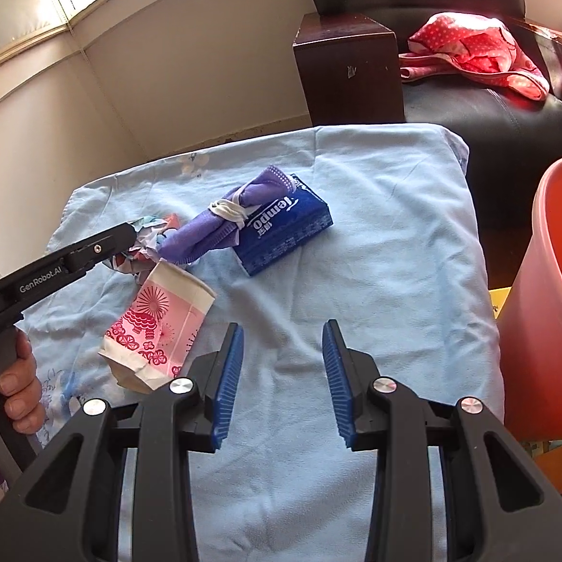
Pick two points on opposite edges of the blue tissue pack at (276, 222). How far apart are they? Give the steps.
Physical span ≈ 7.0 cm
Endpoints: (234, 250), (317, 196)
Span in the image = √((317 − 234)² + (250 − 196)²) = 99 px
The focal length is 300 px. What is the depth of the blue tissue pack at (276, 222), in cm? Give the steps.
Depth = focal length × physical span ÷ span in the image = 300 × 7.0 ÷ 99 = 21.2 cm
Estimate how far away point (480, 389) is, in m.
0.112
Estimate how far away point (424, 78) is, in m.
0.598
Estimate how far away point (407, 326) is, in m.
0.159
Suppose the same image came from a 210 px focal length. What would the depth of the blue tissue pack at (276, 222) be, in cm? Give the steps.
Depth = focal length × physical span ÷ span in the image = 210 × 7.0 ÷ 99 = 14.8 cm
